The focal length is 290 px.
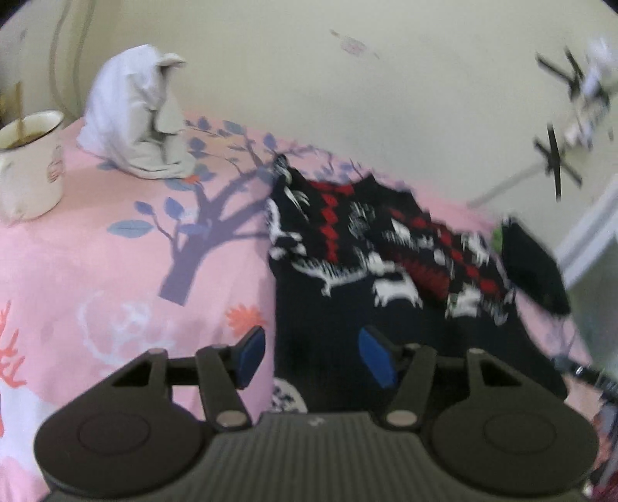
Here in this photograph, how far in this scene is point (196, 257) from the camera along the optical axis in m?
0.235

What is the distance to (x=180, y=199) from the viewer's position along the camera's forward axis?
0.278 meters

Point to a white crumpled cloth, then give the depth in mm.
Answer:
(139,115), 242 mm

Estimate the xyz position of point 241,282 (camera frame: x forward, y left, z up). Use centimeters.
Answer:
(23.6, 6.2, -1.3)

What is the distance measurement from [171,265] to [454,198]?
579 mm

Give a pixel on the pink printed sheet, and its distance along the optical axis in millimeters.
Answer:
[96, 263], 186 millimeters

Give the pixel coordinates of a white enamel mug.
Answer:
(28,162)

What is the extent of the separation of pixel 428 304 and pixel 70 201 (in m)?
0.377

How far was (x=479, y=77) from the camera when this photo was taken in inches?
15.52

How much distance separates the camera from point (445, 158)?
0.519 m

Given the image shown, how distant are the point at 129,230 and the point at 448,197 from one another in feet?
1.947

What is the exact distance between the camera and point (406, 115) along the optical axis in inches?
18.22

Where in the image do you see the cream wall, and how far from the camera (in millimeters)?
(347, 96), 445 millimeters

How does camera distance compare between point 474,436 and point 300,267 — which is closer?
point 474,436

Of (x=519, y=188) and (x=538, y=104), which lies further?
(x=519, y=188)

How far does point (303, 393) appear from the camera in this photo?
0.169 m

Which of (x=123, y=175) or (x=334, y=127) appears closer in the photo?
(x=123, y=175)

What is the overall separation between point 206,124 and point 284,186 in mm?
255

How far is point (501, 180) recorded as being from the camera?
0.540 metres

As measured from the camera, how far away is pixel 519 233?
511 millimetres

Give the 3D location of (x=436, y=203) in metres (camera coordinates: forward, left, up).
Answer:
(0.582, -0.261, 0.135)
